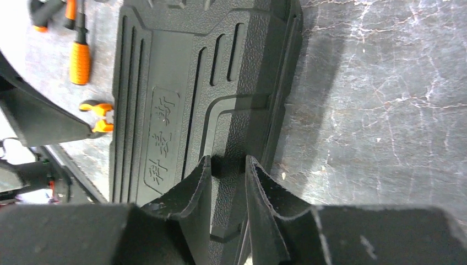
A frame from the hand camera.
Query: Horizontal alignment with the screwdriver located at 80,59 requires moving which way, left or right?
Result: left
Query: Approach-axis distance from fingertips to the screwdriver located at 80,59, please.
Result: approximately 0.231 meters
